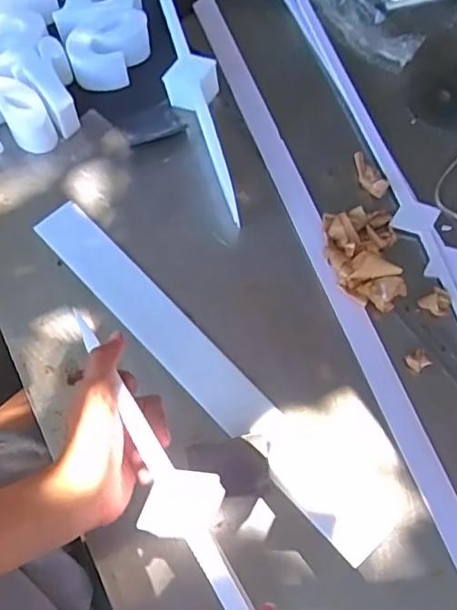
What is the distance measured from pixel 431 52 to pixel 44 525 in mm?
640

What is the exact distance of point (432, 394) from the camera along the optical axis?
0.541 metres

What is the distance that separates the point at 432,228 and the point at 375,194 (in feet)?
0.225

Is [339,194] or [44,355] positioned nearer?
[44,355]

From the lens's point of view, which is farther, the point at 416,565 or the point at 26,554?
the point at 416,565

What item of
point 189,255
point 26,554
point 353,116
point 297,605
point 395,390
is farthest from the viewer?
point 353,116

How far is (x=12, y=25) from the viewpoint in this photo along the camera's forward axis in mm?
663

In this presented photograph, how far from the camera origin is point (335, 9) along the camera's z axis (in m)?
0.724

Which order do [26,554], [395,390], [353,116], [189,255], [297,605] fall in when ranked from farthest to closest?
[353,116] → [189,255] → [395,390] → [297,605] → [26,554]

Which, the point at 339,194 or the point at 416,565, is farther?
the point at 339,194

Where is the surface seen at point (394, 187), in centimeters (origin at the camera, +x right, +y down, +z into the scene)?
(17.5, -12.1, 62.4)

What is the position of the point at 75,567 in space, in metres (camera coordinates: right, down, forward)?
(-0.132, 0.227, 0.472)

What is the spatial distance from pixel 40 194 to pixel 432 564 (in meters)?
0.533

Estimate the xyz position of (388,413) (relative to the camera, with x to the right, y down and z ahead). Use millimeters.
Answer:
(148, 101, 524)

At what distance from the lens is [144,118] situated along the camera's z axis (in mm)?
677

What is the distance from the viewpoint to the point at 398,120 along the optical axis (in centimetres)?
67.5

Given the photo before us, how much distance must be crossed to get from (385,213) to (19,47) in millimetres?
429

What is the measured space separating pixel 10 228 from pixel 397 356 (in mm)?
415

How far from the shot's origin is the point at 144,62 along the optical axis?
0.695 meters

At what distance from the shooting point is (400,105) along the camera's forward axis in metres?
0.678

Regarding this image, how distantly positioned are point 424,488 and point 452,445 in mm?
58

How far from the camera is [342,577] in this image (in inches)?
18.48

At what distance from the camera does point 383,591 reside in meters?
0.467
